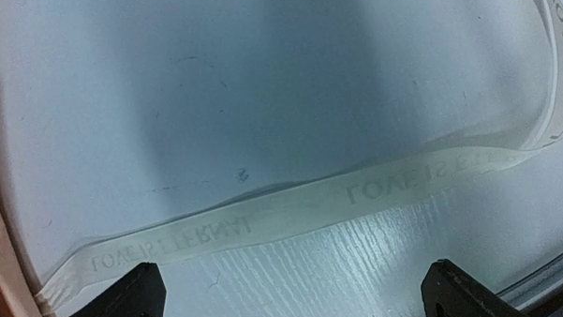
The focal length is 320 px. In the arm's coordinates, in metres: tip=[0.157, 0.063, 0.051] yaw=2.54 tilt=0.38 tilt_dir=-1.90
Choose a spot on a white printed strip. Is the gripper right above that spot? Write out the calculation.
White printed strip: pixel (313, 205)
Spot straight below the gripper: (310, 214)
Error right in the image ≈ 0.002 m
Error up in the image ≈ 0.005 m
Image right, in the arm's axes = (cos(yaw), sin(yaw)) = (cos(2.54), sin(2.54)) = (-0.824, 0.566)
Image up, in the arm's axes = (-sin(yaw), cos(yaw)) = (-0.566, -0.824)
Move = error right × image right + error up × image up = 0.002 × (-0.824, 0.566) + 0.005 × (-0.566, -0.824) = (-0.004, -0.003) m
Target = tip + move = (0.157, 0.063) + (-0.004, -0.003) = (0.153, 0.060) m
Length of the move = √((-0.004)² + (-0.003)²) = 0.005 m
Lined up (within 0.02 m)? 0.005 < 0.02, so yes
